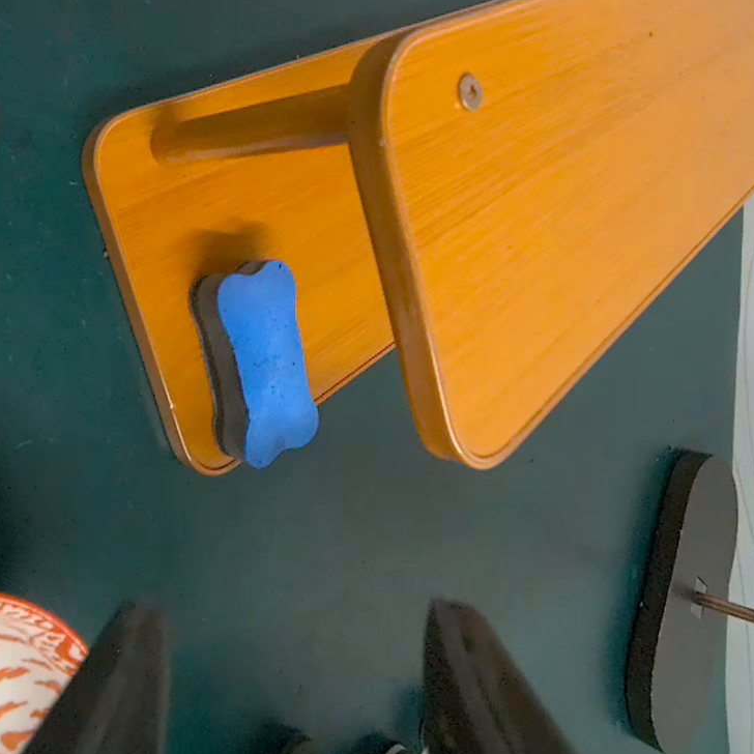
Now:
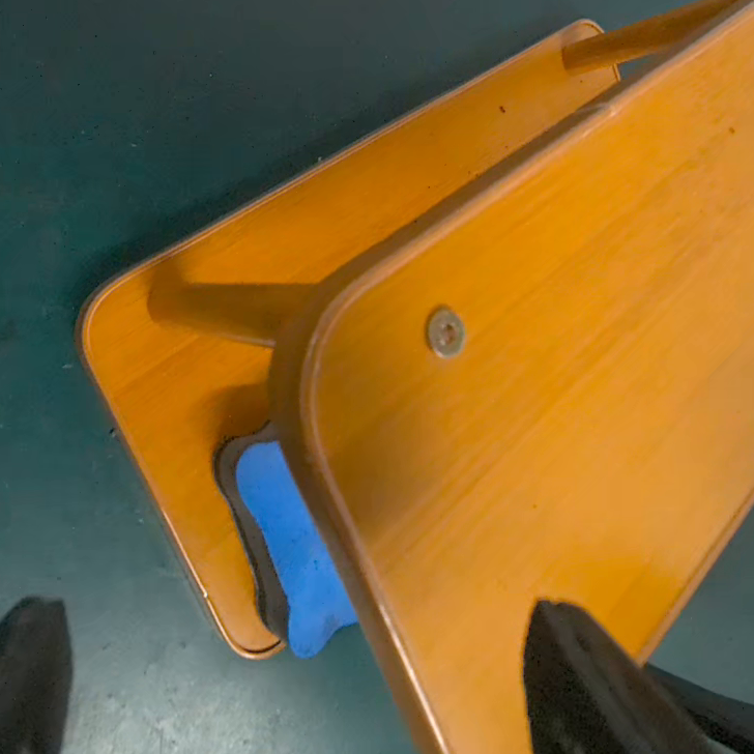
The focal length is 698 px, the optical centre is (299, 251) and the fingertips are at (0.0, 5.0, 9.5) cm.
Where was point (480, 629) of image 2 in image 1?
[477, 318]
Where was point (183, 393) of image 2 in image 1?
[171, 227]
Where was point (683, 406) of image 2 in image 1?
[603, 221]
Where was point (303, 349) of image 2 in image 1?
[386, 62]
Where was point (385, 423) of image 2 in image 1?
[427, 141]
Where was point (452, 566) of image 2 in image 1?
[456, 265]
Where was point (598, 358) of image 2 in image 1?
[561, 165]
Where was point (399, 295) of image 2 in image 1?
[445, 52]
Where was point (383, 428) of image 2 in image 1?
[426, 144]
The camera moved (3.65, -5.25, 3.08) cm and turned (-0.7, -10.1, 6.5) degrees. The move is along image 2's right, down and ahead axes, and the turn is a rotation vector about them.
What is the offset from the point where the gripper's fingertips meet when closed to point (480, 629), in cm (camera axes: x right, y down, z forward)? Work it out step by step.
Match in image 1: (477, 318)
Lens distortion: small
Without the rotation = (477, 318) rotated by (0.7, 10.1, -6.5) degrees = (622, 284)
Disparity in y = 284 - 629 = -345 px
Pixels from centre = 284 - 251 = 33 px
Depth = (focal length · move down - pixels from centre · move ahead) / disparity = (698 · (-5.25) - 33 · 3.08) / (-345) = (-3664.5 - 101.64) / (-345) = -3766.14 / (-345) = 10.9 cm
Right of the camera ≈ 2.8 cm
Down from the camera ≈ 5.5 cm
Offset = (right, down, depth) - fingertips = (2.8, 5.5, 10.9) - (0.0, 5.0, 9.5) = (2.8, 0.5, 1.4) cm
Would the fingertips close on that exact spot? maybe
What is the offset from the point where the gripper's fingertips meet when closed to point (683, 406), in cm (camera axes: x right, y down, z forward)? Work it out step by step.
Match in image 1: (603, 221)
Lens distortion: small
Without the rotation = (603, 221) rotated by (0.7, 10.1, -6.5) degrees = (757, 164)
Disparity in y = 164 - 406 = -242 px
Pixels from centre = 164 - 251 = -87 px
Depth = (focal length · move down - pixels from centre · move ahead) / disparity = (698 · (-5.25) - (-87) · 3.08) / (-242) = (-3664.5 - (-267.96)) / (-242) = -3396.54 / (-242) = 14.0 cm
Right of the camera ≈ 7.7 cm
Down from the camera ≈ 2.9 cm
Offset = (right, down, depth) - fingertips = (7.7, 2.9, 14.0) - (0.0, 5.0, 9.5) = (7.7, -2.1, 4.5) cm
Would the fingertips close on that exact spot? no
